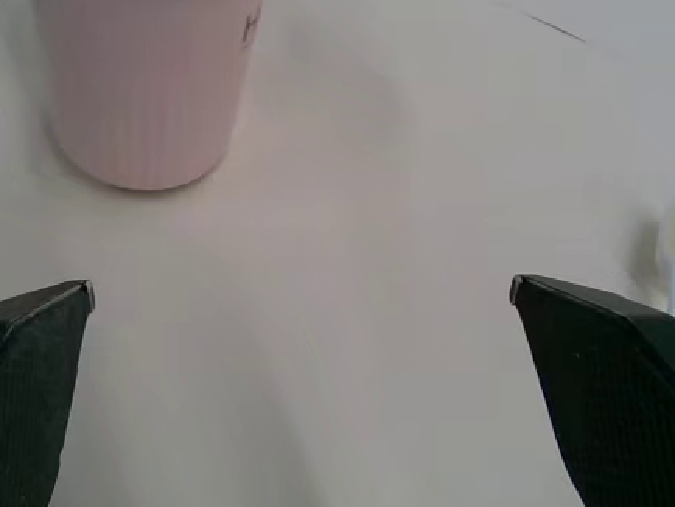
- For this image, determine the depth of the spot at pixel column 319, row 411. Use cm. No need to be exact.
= 20
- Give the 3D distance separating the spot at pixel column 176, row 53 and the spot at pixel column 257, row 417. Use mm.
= 114
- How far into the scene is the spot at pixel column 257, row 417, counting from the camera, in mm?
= 194
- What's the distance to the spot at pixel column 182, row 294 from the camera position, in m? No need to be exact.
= 0.21
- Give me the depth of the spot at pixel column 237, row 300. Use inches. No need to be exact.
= 8
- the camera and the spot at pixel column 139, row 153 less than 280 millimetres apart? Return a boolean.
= true
